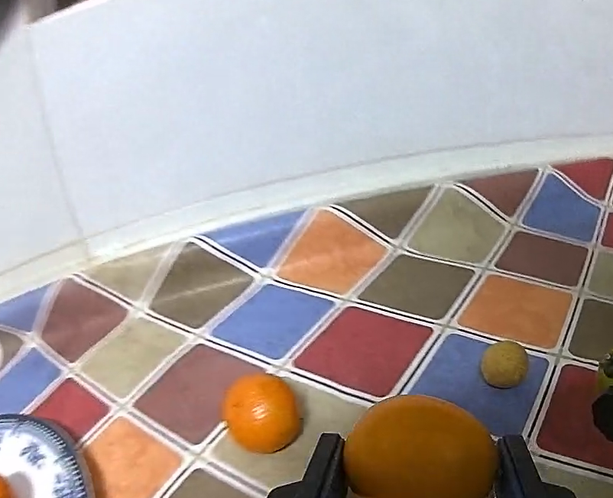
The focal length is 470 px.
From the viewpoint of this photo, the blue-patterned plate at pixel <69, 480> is 216 mm away.
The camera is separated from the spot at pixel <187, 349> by 317 mm.
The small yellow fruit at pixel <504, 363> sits 226 mm from the camera.
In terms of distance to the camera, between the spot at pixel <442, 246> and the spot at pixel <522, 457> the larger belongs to the spot at pixel <442, 246>.
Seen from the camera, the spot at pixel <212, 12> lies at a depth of 317 mm.
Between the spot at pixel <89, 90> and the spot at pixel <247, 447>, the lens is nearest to the spot at pixel <247, 447>.
